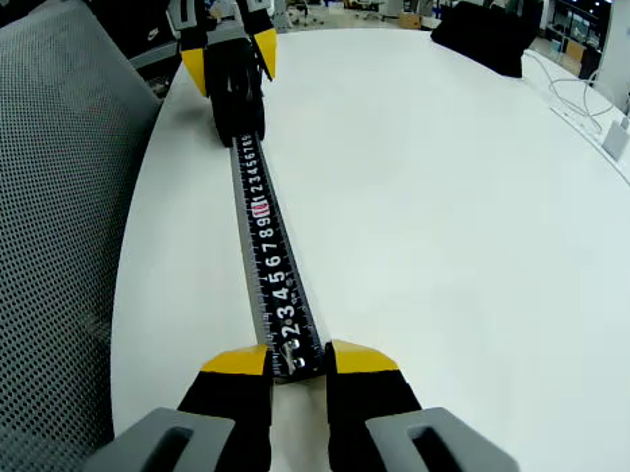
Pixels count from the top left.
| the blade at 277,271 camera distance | 5.8 inches |
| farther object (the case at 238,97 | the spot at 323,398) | The case at 238,97 |
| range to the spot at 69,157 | 6.3 inches |
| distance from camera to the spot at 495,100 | 12.4 inches |
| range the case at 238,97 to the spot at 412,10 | 181.4 inches |
